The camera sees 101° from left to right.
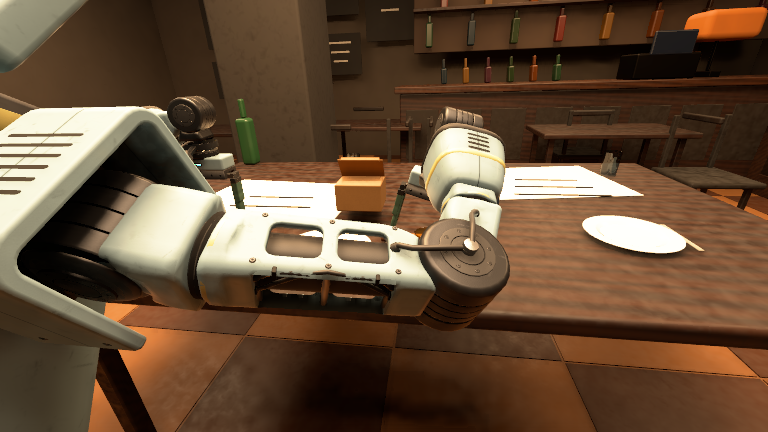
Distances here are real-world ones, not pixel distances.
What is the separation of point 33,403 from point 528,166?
177.7 centimetres

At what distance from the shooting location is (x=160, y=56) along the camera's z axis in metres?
5.18

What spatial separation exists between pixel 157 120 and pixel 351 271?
0.734 feet

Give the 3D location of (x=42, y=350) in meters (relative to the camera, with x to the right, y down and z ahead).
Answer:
(-0.337, 0.133, 0.317)

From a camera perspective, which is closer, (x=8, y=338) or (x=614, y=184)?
(x=8, y=338)

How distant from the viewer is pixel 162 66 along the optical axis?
205.83 inches

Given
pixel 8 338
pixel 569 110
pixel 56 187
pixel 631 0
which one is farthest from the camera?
pixel 631 0

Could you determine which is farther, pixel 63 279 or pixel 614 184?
pixel 614 184

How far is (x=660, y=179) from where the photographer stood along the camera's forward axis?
1.39 meters

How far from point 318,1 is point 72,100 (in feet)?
12.22

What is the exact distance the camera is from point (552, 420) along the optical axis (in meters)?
1.22

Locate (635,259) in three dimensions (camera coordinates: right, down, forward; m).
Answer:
(0.638, 0.110, 0.815)

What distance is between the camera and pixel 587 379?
137.7 cm

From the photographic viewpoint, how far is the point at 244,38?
6.758ft

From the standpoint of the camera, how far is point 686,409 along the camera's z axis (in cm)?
124.3

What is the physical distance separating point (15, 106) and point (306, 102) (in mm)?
2001

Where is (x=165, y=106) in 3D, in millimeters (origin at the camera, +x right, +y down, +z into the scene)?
(-3612, -1810, 5308)

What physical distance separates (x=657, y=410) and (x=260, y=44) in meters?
2.75

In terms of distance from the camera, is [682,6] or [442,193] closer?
[442,193]

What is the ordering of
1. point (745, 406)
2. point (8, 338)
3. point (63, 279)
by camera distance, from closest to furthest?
point (63, 279), point (8, 338), point (745, 406)

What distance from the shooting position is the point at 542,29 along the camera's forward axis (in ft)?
13.10

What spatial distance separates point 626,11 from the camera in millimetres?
3812

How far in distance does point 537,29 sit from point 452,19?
106.0 centimetres
